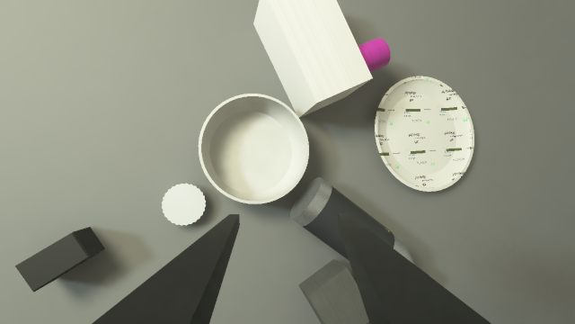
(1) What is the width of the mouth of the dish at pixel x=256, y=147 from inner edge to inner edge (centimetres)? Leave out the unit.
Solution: 11.7
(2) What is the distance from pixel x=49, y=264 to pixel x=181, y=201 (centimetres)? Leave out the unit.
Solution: 12.5
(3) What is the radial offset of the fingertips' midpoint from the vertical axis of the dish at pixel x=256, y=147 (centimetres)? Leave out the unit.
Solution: 6.0
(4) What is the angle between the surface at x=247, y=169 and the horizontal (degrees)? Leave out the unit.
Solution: 0
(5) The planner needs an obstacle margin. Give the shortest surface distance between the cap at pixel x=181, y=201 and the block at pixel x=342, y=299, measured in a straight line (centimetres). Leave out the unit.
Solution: 14.6
